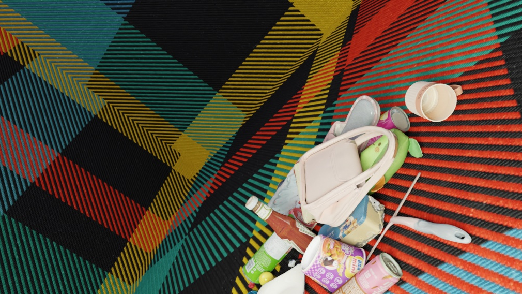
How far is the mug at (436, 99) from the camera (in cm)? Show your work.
Opposite edges: (405, 92), (462, 92)
Actual span parallel to the image plane ≈ 12.9 cm
Span in the image = 462 - 405 = 57 px
Focal length ≈ 470 px
Depth = focal length × actual span / span in the image = 470 × 12.9 / 57 = 106.4 cm
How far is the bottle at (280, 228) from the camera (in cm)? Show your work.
Opposite edges: (249, 198), (309, 244)
Actual span parallel to the image plane ≈ 18.5 cm
Span in the image = √((309 - 249)² + (244 - 198)²) = 76 px
Depth = focal length × actual span / span in the image = 470 × 18.5 / 76 = 114.4 cm
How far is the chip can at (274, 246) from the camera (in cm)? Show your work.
Opposite edges: (299, 212), (244, 276)
Actual span parallel to the image plane ≈ 22.6 cm
Span in the image = √((299 - 244)² + (276 - 212)²) = 84 px
Depth = focal length × actual span / span in the image = 470 × 22.6 / 84 = 126.5 cm
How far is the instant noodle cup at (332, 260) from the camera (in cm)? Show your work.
Opposite edges: (310, 242), (355, 274)
Actual span parallel to the image plane ≈ 11.1 cm
Span in the image = √((355 - 310)² + (274 - 242)²) = 55 px
Depth = focal length × actual span / span in the image = 470 × 11.1 / 55 = 94.9 cm
